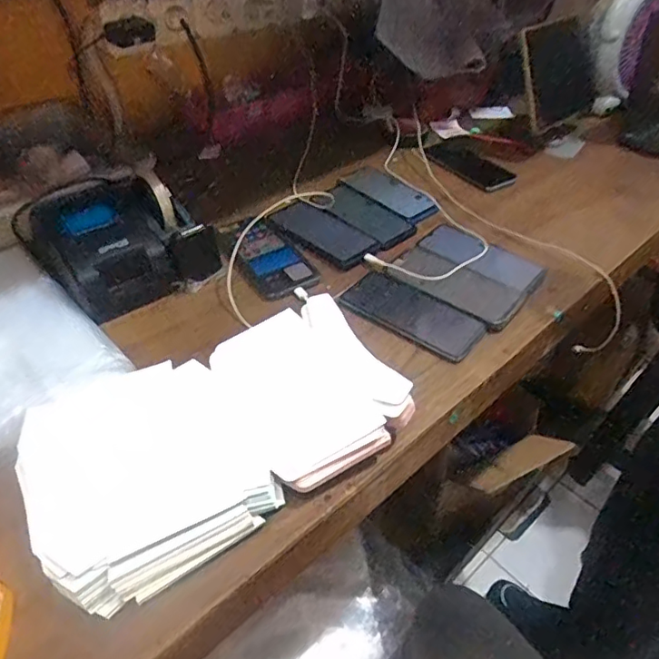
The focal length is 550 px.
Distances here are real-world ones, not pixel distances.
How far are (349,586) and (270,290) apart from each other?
470mm

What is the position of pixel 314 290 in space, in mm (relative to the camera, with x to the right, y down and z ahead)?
(-18, -48, 671)

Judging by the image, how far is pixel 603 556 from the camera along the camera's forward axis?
106.2cm

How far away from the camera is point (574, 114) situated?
1.11 m

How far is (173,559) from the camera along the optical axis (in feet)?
1.35

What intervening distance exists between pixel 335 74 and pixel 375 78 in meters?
0.07

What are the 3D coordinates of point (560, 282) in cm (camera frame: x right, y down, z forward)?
(31.4, -6.4, 74.9)

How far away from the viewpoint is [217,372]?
1.793 feet

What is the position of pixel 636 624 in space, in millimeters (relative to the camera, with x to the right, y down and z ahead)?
(564, 543, 1011)

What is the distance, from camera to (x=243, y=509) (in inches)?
17.03

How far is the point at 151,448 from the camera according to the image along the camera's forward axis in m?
0.49

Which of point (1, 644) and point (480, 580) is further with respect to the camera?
point (480, 580)

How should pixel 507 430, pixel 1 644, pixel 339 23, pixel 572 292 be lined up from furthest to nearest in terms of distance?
1. pixel 507 430
2. pixel 339 23
3. pixel 572 292
4. pixel 1 644

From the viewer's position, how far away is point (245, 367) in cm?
55.1

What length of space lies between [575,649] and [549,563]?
180 mm

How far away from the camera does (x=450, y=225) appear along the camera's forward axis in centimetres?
78.4

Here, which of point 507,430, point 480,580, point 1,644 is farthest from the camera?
point 480,580

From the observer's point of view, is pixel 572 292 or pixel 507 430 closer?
pixel 572 292

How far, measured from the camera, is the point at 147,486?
45.9 cm

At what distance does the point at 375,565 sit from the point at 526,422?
0.37m

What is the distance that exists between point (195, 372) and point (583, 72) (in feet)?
3.00

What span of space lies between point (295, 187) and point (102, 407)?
44.6 centimetres
